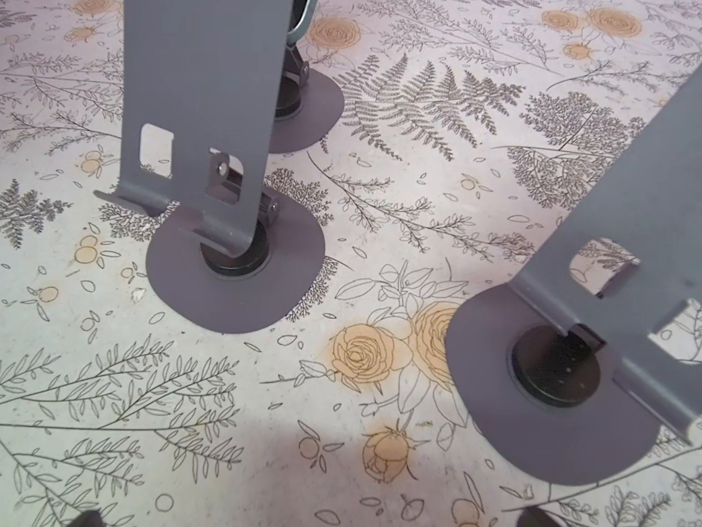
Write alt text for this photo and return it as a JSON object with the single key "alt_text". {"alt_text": "Grey metal device stands with rounded bases on a pale tablecloth printed with ferns, leafy sprigs and orange flowers"}
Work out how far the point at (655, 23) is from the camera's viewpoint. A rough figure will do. Around 14 in
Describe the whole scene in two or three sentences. Grey metal device stands with rounded bases are set out on a pale surface, two in the foreground and another partly hidden behind the left one. The surface is printed with dark line drawings of ferns and leafy branches, along with orange flowers. The view looks down at an angle, and the tops of the front stands are cut off by the frame.
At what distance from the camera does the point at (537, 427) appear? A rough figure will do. Around 7 in
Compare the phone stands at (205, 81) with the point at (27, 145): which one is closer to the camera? The phone stands at (205, 81)
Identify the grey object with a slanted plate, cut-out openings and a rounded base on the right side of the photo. It is a metal stand for holding a phone or tablet.
